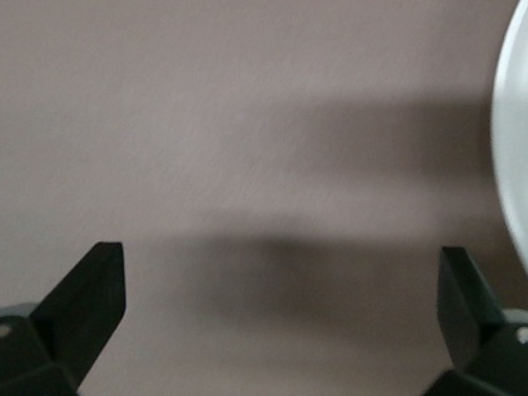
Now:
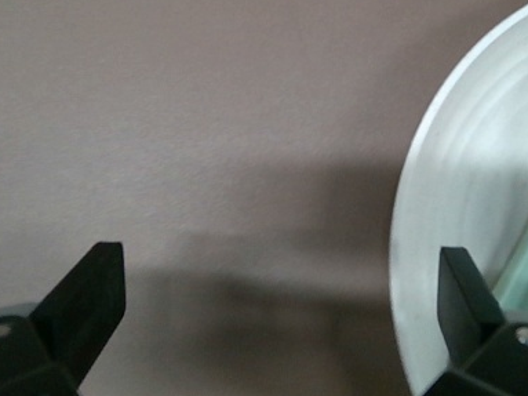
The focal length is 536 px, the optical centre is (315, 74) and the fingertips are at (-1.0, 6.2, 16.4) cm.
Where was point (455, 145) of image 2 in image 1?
out of view
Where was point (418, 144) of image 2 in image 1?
[510, 39]
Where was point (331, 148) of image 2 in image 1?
[417, 57]
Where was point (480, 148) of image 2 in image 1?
out of view
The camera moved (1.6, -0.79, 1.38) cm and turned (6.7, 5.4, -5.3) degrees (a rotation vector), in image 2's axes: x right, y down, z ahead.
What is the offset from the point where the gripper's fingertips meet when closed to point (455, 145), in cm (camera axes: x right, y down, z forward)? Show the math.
In image 1: out of view, so can't triangulate
Depth ≈ 19.1 cm
Right of the camera = (x - centre x) * depth / focal length = (455 - 315) * 19.1 / 536 = 5.0 cm
Down from the camera = (y - centre y) * depth / focal length = (145 - 74) * 19.1 / 536 = 2.5 cm
From the fingertips = (right, down, depth) - fingertips = (5.0, 2.5, 19.1) - (-1.0, 6.2, 16.4) = (6.0, -3.7, 2.7) cm
Between the fingers? no
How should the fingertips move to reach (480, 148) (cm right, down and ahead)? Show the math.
In image 1: out of view, so can't triangulate
Depth ≈ 19.3 cm
Right of the camera = (x - centre x) * depth / focal length = (480 - 315) * 19.3 / 536 = 5.9 cm
Down from the camera = (y - centre y) * depth / focal length = (148 - 74) * 19.3 / 536 = 2.7 cm
From the fingertips = (right, down, depth) - fingertips = (5.9, 2.7, 19.3) - (-1.0, 6.2, 16.4) = (6.9, -3.5, 2.9) cm
Between the fingers? no
